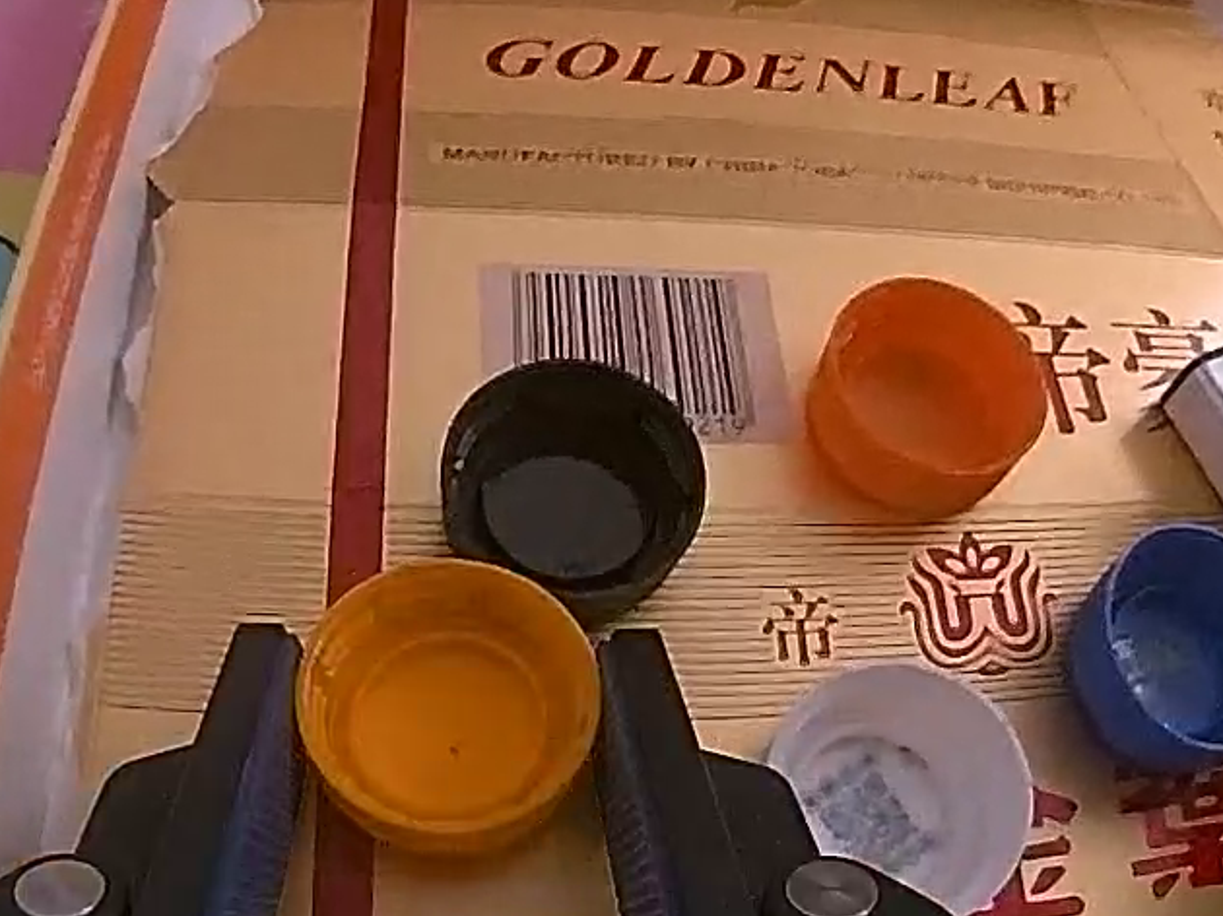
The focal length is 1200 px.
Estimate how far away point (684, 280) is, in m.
0.168
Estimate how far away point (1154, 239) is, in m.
0.181
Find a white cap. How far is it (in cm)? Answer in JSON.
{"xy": [903, 785], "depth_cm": 11.7}
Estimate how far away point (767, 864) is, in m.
0.084
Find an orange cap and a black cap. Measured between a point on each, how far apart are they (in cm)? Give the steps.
Orange cap: pixel (928, 392), depth ≈ 15.2 cm
Black cap: pixel (573, 499), depth ≈ 14.2 cm
Gap in the image plane ≈ 5.1 cm
Depth gap = 15.2 - 14.2 = 1.0 cm
Distance = sqrt(gap in the image plane^2 + depth gap^2) = sqrt(5.1^2 + 1.0^2) = 5.2 cm
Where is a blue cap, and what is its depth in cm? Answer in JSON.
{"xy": [1190, 639], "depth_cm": 12.7}
